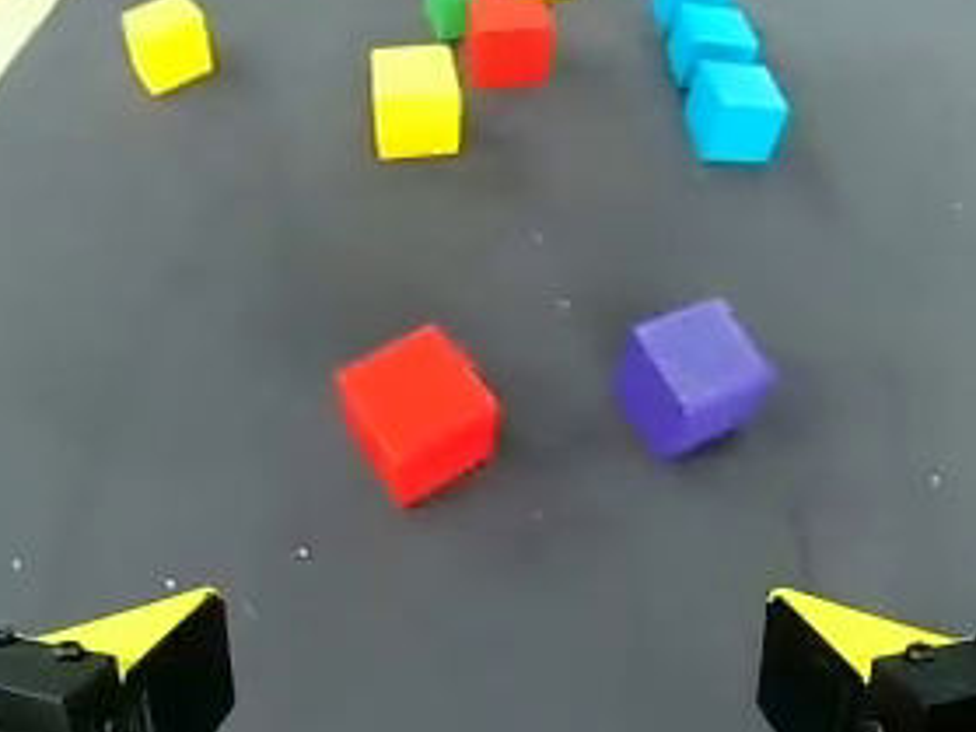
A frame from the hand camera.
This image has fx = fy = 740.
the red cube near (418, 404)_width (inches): 1.3
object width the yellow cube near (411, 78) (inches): 1.2
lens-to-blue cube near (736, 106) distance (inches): 10.3
